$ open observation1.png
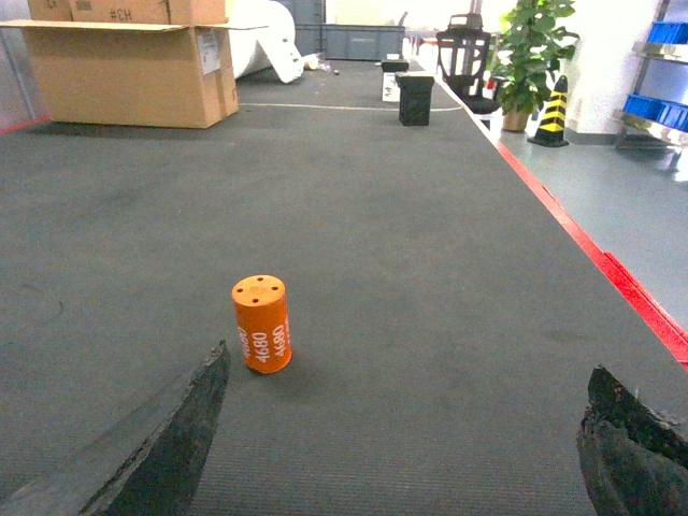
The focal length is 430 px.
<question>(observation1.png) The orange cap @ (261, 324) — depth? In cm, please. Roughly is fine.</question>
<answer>36 cm</answer>
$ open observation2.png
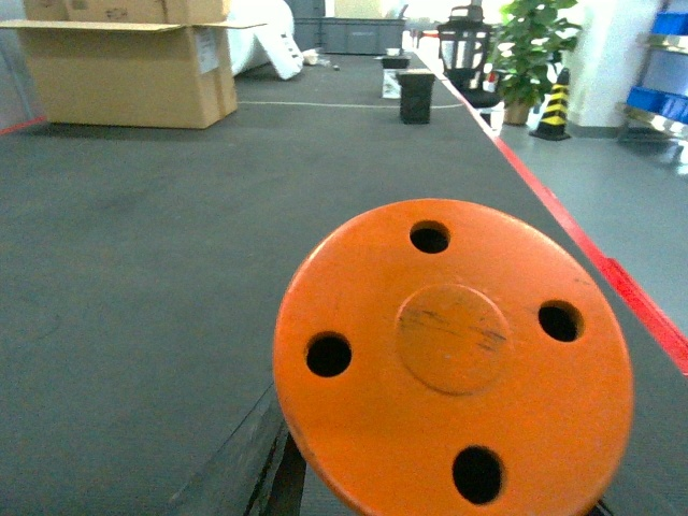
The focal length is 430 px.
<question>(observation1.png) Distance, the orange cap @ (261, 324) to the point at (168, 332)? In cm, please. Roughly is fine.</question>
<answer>14 cm</answer>
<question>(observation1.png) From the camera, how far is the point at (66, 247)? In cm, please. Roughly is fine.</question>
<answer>59 cm</answer>
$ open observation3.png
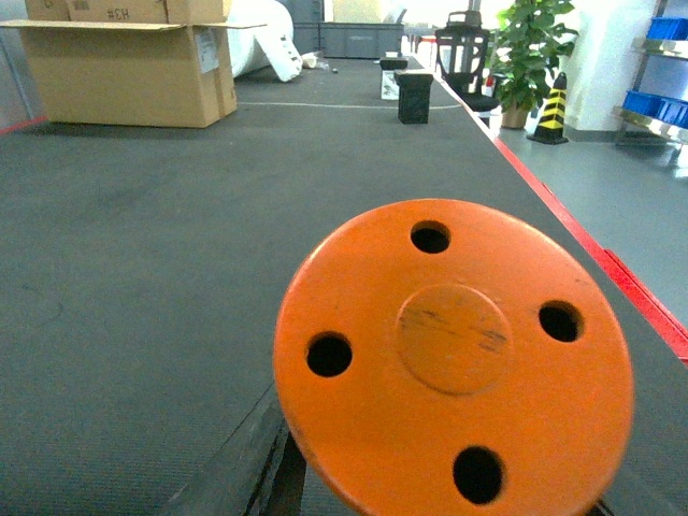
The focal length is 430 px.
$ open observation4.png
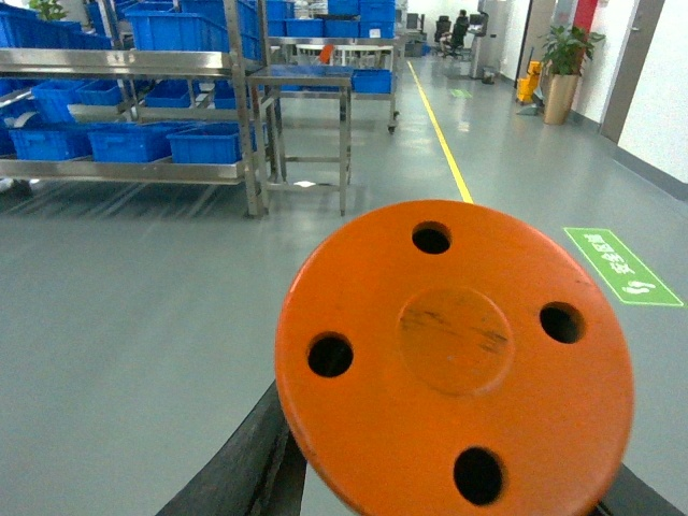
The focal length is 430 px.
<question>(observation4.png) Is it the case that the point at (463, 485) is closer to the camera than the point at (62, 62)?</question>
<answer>Yes</answer>
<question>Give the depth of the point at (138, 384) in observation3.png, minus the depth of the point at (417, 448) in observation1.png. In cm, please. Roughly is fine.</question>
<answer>5 cm</answer>
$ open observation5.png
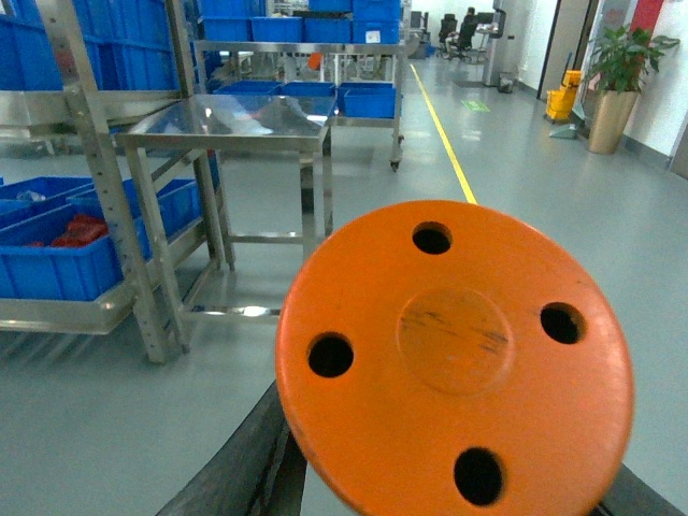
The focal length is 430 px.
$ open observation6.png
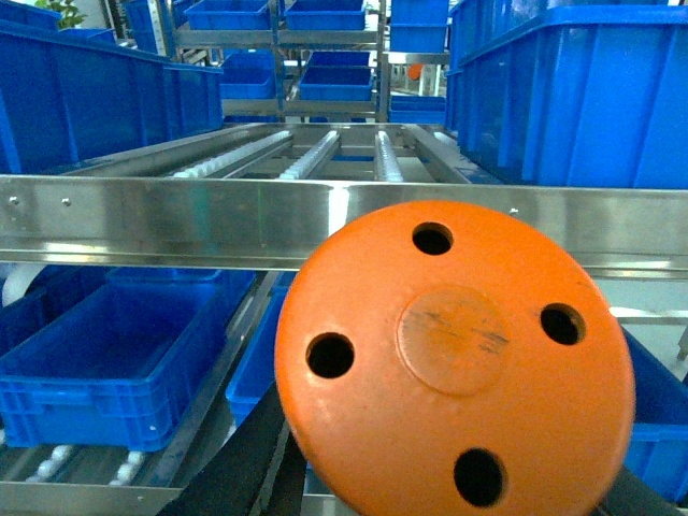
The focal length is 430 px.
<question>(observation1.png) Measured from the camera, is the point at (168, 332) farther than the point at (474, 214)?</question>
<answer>No</answer>
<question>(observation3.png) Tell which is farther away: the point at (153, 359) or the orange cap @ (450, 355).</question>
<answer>The point at (153, 359)</answer>
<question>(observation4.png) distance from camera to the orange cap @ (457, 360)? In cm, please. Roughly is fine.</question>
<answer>8 cm</answer>
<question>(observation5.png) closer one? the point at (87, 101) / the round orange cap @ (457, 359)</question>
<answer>The round orange cap @ (457, 359)</answer>
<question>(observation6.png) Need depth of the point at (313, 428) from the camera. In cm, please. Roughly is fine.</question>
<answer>7 cm</answer>
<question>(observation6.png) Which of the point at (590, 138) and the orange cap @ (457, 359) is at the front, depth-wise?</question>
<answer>The orange cap @ (457, 359)</answer>
